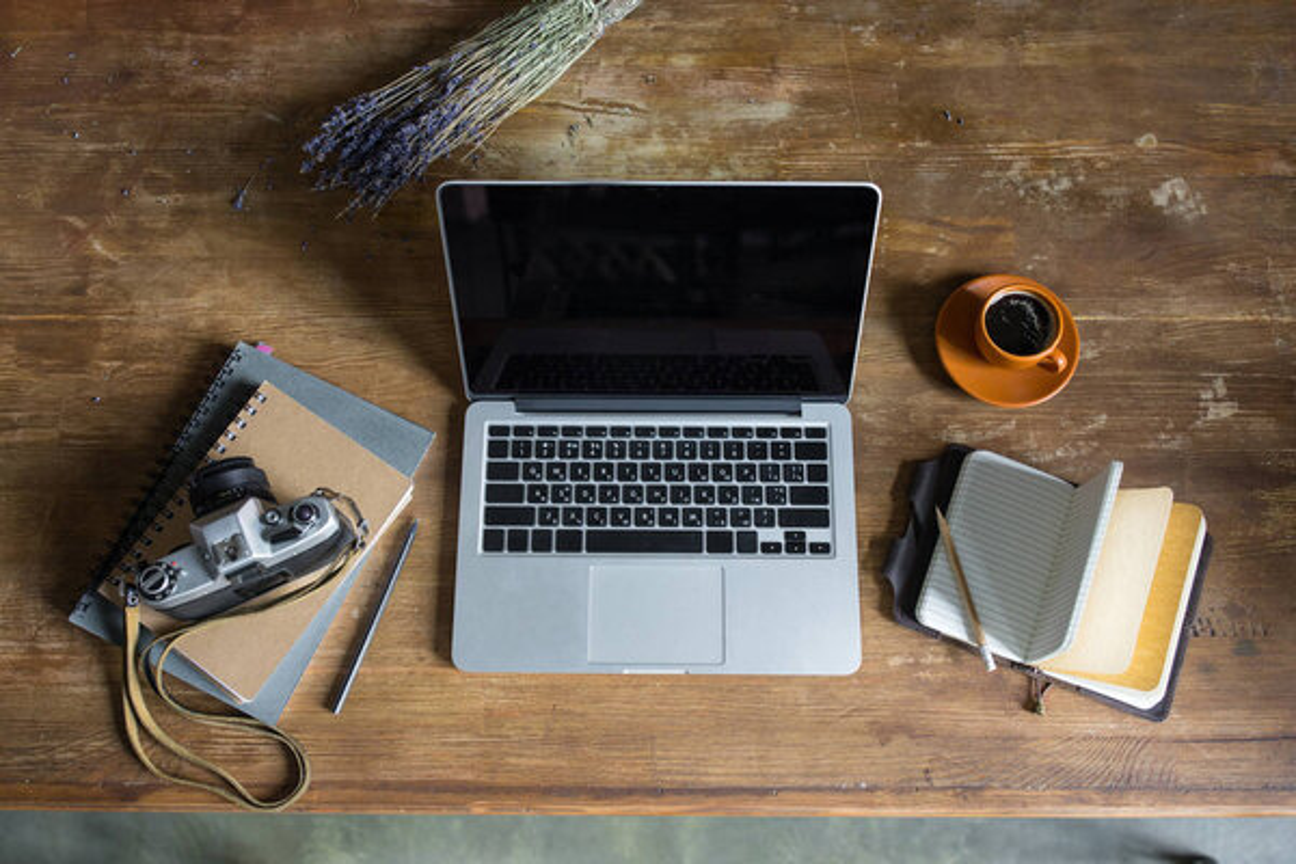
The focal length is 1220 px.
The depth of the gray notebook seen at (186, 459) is 955mm.
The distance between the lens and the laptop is 955mm.
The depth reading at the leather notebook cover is 939mm.
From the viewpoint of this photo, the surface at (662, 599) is 927mm away.
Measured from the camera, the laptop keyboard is 947mm away.
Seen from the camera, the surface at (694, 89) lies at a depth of 1043mm.
